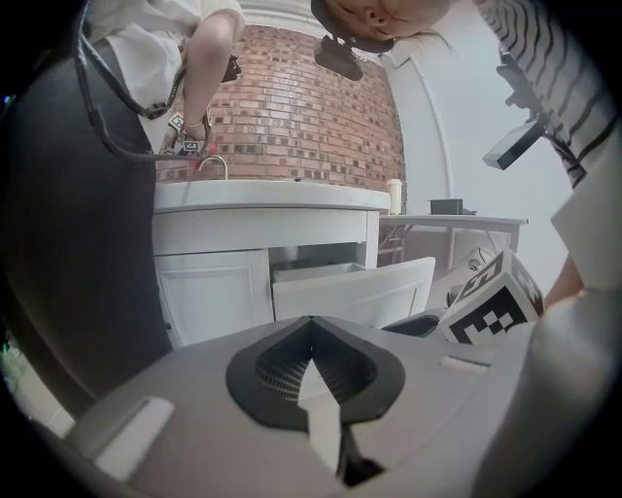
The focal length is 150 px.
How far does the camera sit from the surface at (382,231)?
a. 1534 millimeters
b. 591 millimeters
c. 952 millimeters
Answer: c.
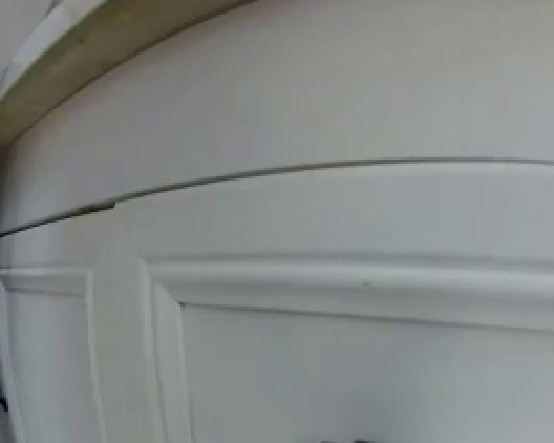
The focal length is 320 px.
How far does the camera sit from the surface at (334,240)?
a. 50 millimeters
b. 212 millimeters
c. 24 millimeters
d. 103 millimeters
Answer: d.
